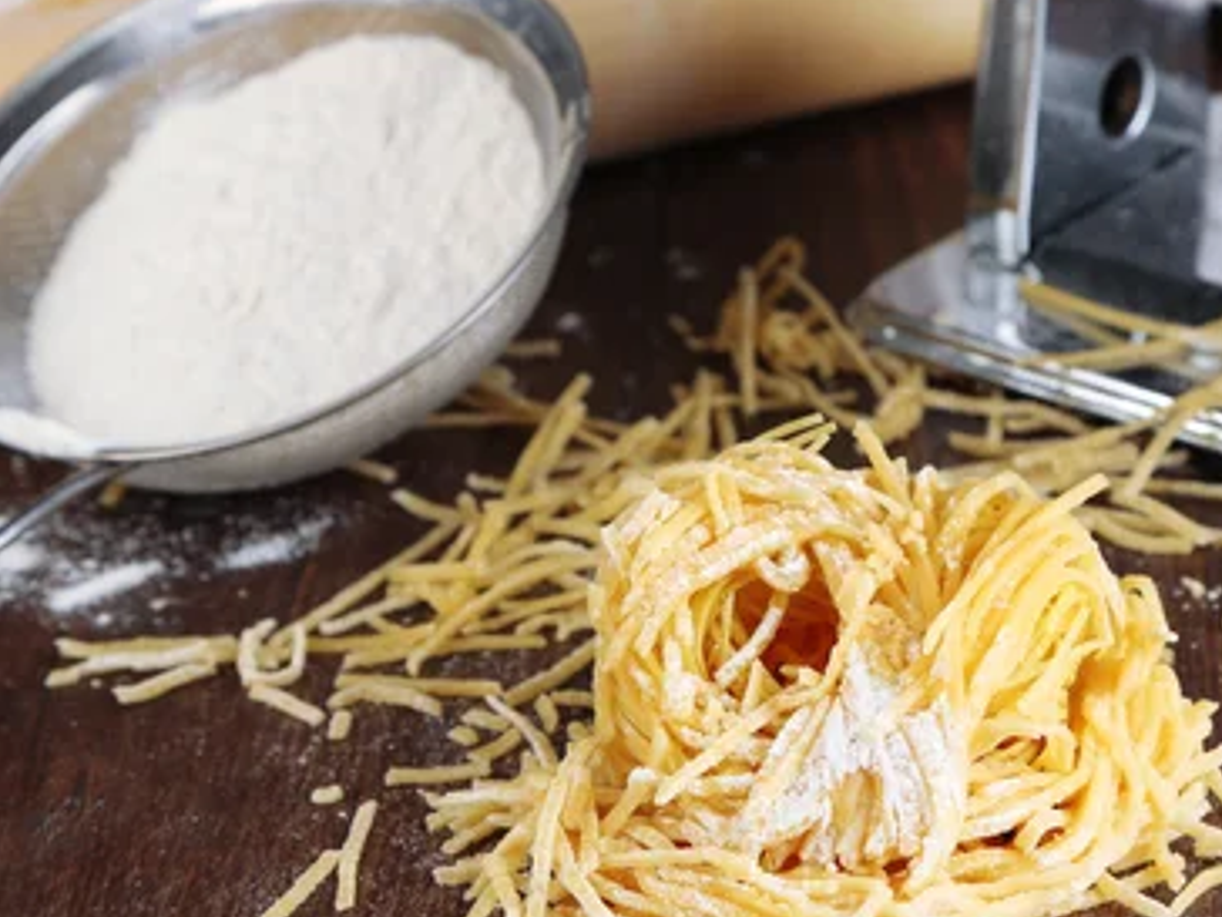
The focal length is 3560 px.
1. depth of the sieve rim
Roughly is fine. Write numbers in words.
Six hundred ninety-nine millimetres.
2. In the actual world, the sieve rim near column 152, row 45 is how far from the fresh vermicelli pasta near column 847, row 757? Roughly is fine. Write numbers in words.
Two hundred forty-seven millimetres.
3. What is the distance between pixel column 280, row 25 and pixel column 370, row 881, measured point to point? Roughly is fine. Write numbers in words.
Two hundred seventeen millimetres.
